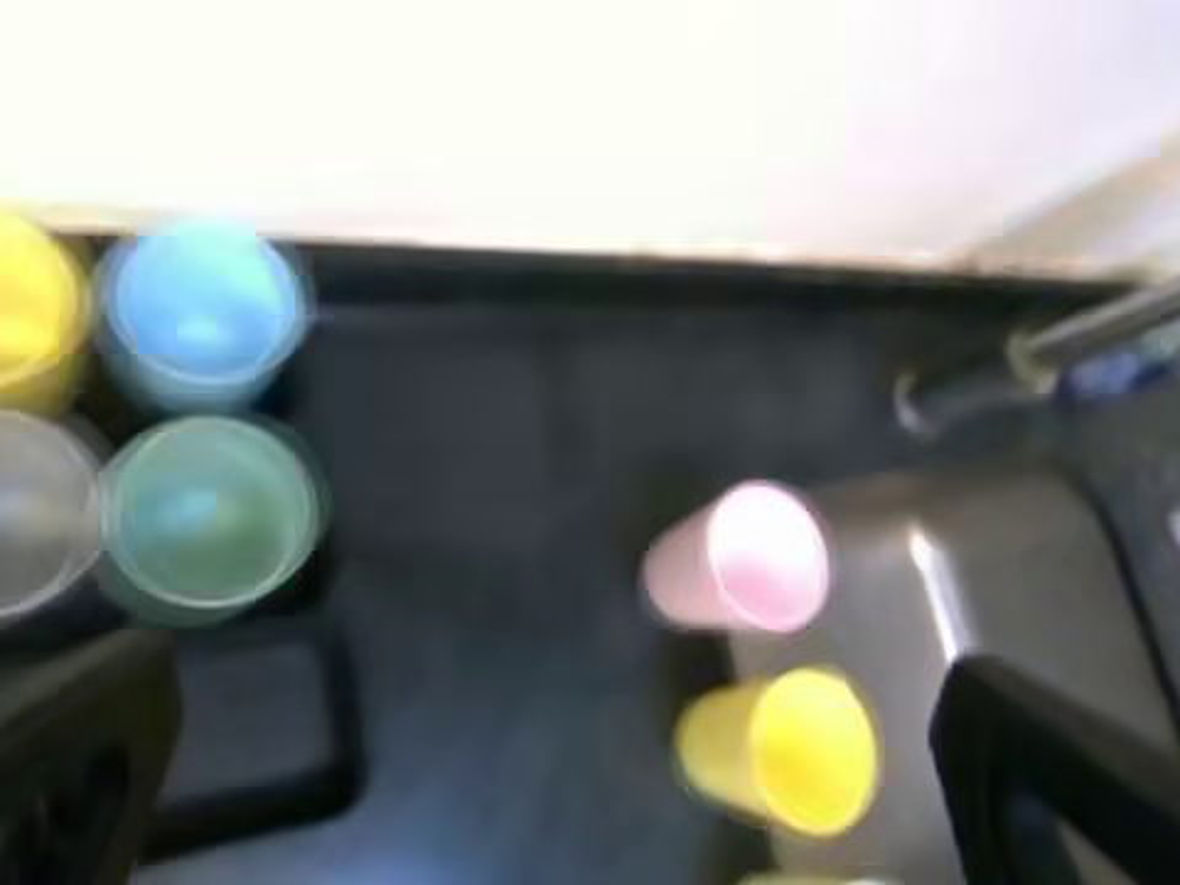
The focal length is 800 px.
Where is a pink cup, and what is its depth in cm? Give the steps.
Pixel: (736, 569)
Edges: (647, 555), (829, 555)
Size in the image = 829 - 647 = 182 px
Real size ~ 10.1 cm
Depth = focal length * real size / size in the image = 800 * 10.1 / 182 = 44.4 cm
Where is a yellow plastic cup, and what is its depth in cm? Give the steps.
Pixel: (780, 748)
Edges: (691, 786), (876, 736)
Size in the image = sqrt((876 - 691)**2 + (786 - 736)**2) = 192 px
Real size ~ 10.1 cm
Depth = focal length * real size / size in the image = 800 * 10.1 / 192 = 42.1 cm
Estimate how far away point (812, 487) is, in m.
0.554
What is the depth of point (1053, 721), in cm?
7.2
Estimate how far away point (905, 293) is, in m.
0.610
